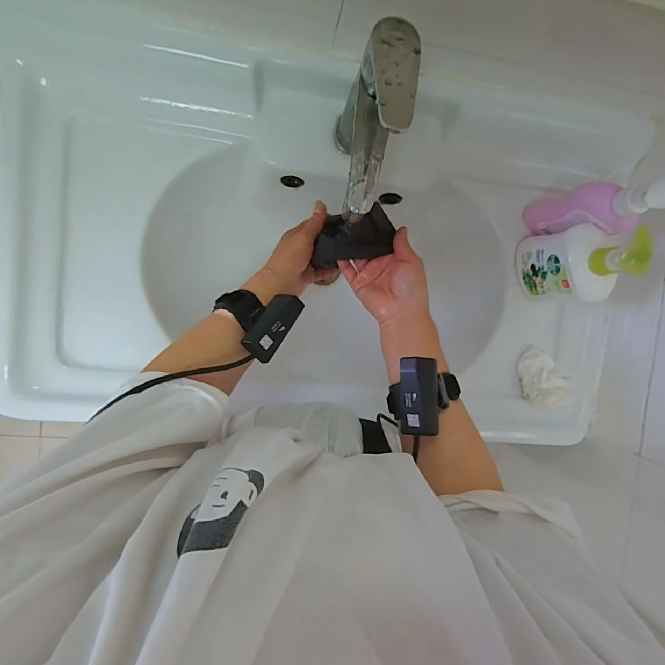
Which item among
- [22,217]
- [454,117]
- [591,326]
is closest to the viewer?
[22,217]

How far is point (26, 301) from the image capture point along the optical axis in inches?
17.44

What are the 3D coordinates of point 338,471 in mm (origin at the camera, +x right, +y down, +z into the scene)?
(5, 108, 292)

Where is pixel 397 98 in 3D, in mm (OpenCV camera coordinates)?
(51, -185, 297)

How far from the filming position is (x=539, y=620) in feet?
0.662

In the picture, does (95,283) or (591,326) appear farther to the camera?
(591,326)

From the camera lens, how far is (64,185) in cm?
44.9

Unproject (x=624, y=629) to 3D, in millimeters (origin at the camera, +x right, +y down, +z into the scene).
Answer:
(164, 167, 211)

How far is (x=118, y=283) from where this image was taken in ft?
1.585

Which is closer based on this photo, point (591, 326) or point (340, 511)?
point (340, 511)

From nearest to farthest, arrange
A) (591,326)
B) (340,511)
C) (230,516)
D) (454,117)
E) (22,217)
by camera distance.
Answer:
(230,516) < (340,511) < (22,217) < (454,117) < (591,326)

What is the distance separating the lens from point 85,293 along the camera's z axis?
18.58 inches

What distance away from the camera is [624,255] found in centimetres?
38.1

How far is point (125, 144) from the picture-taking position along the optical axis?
45.9 cm

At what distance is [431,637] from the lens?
0.179 m

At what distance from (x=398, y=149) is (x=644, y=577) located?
634mm

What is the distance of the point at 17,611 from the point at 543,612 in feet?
0.818

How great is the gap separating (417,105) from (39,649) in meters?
0.578

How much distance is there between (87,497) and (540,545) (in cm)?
29.9

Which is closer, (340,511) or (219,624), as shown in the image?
(219,624)

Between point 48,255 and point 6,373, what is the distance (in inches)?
5.69

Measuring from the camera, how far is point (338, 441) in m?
0.368

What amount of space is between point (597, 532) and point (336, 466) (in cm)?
45.3
